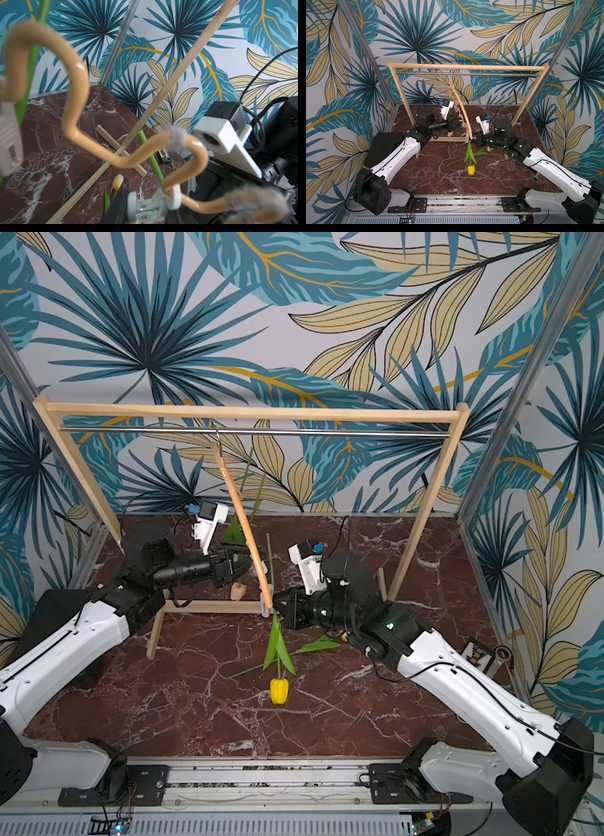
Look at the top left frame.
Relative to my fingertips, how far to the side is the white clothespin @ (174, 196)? 16 millimeters right
